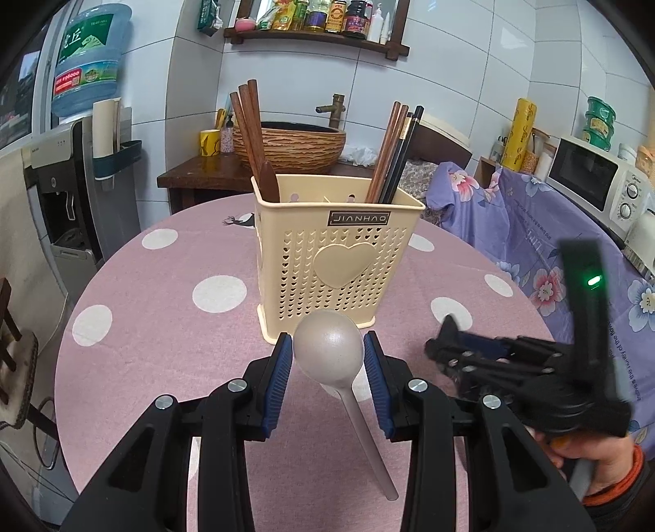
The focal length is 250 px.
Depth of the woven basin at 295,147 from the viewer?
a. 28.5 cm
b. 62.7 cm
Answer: b. 62.7 cm
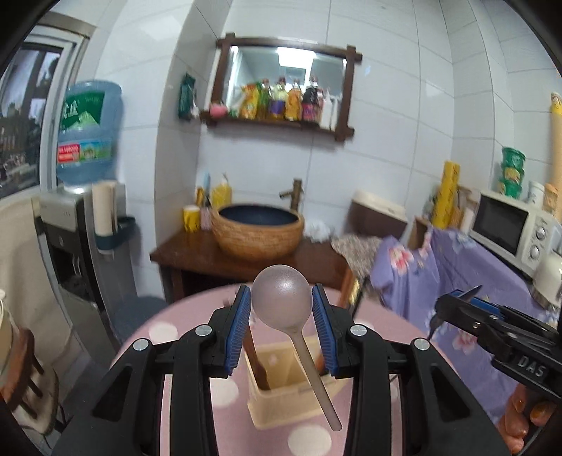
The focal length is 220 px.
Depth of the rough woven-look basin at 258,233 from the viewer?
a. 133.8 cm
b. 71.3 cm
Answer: b. 71.3 cm
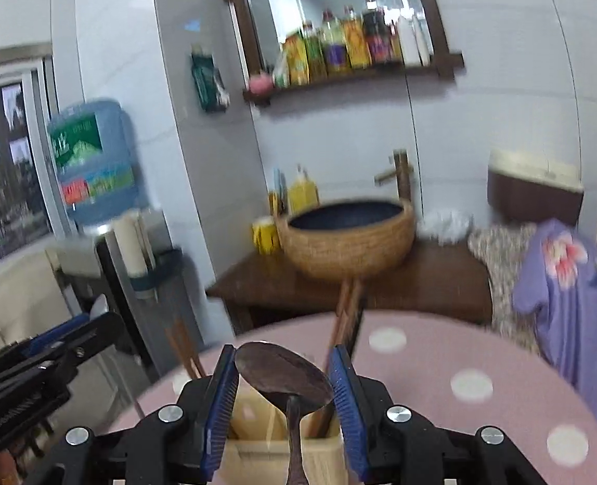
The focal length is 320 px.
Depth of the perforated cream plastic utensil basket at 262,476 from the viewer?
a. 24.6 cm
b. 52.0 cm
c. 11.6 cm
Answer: a. 24.6 cm
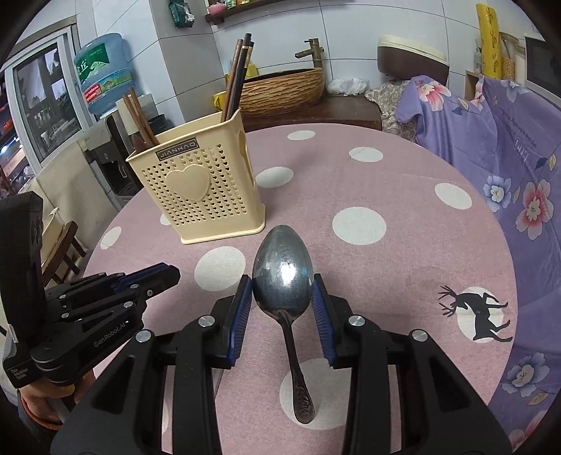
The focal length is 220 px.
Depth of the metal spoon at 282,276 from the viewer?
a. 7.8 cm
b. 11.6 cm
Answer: b. 11.6 cm
